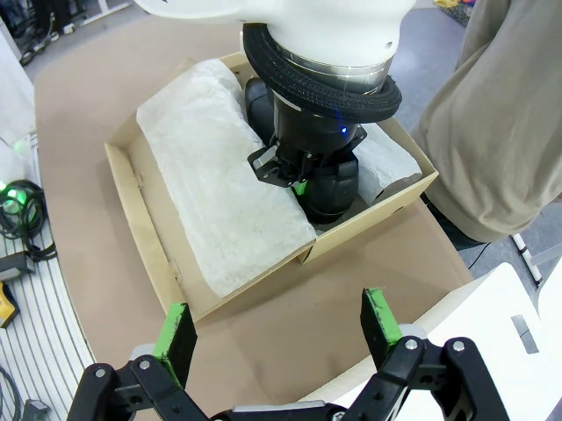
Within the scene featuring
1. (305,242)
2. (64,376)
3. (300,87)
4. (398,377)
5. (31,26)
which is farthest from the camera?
(31,26)

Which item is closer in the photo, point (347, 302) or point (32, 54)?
point (347, 302)

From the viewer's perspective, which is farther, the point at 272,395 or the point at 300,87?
the point at 272,395

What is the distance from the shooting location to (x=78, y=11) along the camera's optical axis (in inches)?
74.24

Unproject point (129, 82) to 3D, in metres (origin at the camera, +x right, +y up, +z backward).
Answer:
(-0.357, 0.339, -0.677)

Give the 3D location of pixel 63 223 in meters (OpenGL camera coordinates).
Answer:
(-0.423, -0.005, -0.543)

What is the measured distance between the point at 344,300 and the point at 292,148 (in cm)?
26.6

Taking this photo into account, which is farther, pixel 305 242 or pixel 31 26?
pixel 31 26

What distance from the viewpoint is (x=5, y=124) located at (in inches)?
43.81

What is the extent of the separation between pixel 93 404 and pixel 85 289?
1.667 feet

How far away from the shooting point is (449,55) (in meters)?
1.848

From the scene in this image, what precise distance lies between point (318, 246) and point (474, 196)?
12.44 inches

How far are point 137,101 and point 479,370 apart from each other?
2.446 feet

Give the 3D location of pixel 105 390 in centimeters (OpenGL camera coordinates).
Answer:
(-5.0, -5.0, -7.6)

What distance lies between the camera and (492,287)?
0.306m

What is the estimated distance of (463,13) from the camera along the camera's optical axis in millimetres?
2057

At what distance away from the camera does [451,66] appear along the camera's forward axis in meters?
1.796

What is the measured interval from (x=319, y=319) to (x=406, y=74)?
1889 mm

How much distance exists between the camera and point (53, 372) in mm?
519

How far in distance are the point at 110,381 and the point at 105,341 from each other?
458 mm

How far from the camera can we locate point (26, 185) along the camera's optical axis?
0.776m

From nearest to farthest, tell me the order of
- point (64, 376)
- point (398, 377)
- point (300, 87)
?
point (398, 377) → point (300, 87) → point (64, 376)

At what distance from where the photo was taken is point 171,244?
48.5 cm
